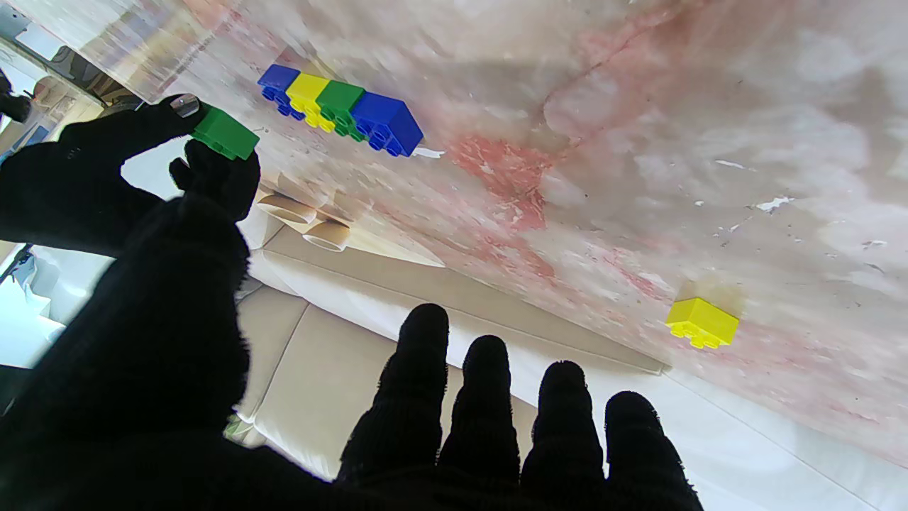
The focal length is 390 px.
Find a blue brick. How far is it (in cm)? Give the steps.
Position in the image: (383, 116)
Opposite edges: (363, 93), (410, 155)
Size in the image = sqrt((410 - 363)^2 + (155 - 93)^2) = 78 px
Physical size: about 4.6 cm
Distance from the camera = focal length * physical size / size in the image = 390 * 4.6 / 78 = 23.0 cm
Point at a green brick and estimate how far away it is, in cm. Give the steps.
Position in the image: (225, 135)
Opposite edges: (214, 150), (233, 119)
Size in the image = sqrt((233 - 214)^2 + (150 - 119)^2) = 36 px
Physical size: about 2.4 cm
Distance from the camera = focal length * physical size / size in the image = 390 * 2.4 / 36 = 26.0 cm
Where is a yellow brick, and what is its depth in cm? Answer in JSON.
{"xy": [698, 321], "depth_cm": 25.9}
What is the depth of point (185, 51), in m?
0.332
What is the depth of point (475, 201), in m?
0.306
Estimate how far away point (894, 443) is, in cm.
31.1
